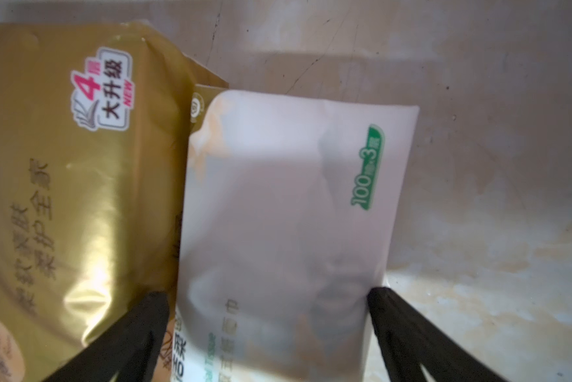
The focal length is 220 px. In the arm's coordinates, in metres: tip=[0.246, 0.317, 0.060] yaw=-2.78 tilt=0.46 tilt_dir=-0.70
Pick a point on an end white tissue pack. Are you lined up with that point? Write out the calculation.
End white tissue pack: pixel (296, 169)
Spot straight below the gripper: (267, 308)
Gap right in the image ≈ 0.011 m
Gap up in the image ≈ 0.056 m
Image right, in the arm's axes = (cos(yaw), sin(yaw)) = (cos(-2.78), sin(-2.78)) = (-0.935, -0.354)
Image up, in the arm's axes = (-sin(yaw), cos(yaw)) = (0.354, -0.935)
Move = gap right · image right + gap up · image up = 0.011 · (-0.935, -0.354) + 0.056 · (0.354, -0.935) = (0.010, -0.056) m
Goal = tip + move = (0.246, 0.317) + (0.010, -0.056) = (0.256, 0.261) m
Distance to move = √(0.010² + (-0.056)²) = 0.057 m
Lined up (within 0.02 m)? 0.057 ≥ 0.02, so no
